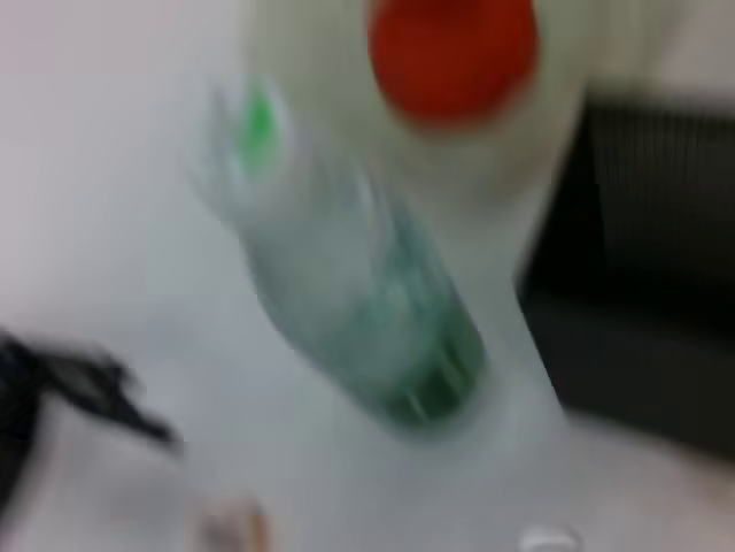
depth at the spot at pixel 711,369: 19.7 cm
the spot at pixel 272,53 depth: 37.4 cm
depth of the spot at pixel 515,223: 33.7 cm
